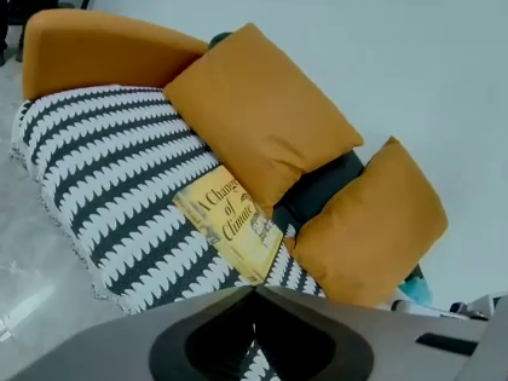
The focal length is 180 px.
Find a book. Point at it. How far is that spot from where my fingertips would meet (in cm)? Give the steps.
Where the fingertips would meet: at (262, 282), depth ≈ 11.0 cm
Book: at (231, 220), depth ≈ 36.0 cm
Forward = object depth − fingertip depth = 36.0 − 11.0 = 25.0 cm
Right of the fingertips ≈ -4.5 cm
Down from the fingertips ≈ -0.8 cm
Total distance = √(forward² + right² + down²) = √(25.0² + (-4.5)² + (-0.8)²) = 25.4 cm
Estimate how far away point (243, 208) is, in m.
0.403
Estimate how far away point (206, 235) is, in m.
0.331
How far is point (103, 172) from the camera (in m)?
0.266
